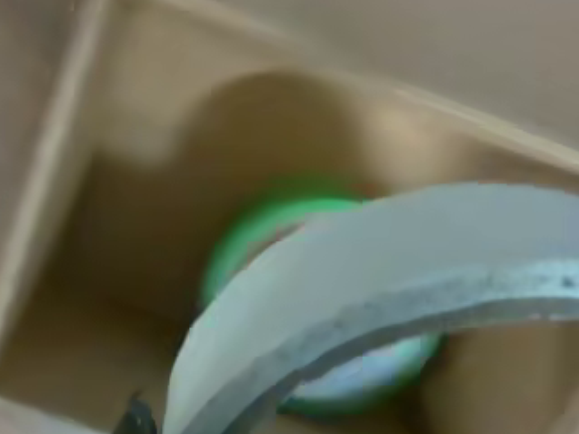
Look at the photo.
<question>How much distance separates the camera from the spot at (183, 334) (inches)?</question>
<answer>10.8</answer>
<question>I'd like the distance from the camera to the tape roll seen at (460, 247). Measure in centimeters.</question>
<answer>6.9</answer>
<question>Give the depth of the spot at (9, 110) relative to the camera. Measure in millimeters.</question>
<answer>241</answer>
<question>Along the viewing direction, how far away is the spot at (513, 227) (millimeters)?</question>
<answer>74</answer>
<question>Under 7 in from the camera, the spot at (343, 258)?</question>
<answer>yep</answer>
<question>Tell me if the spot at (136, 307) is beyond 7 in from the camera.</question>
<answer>yep</answer>
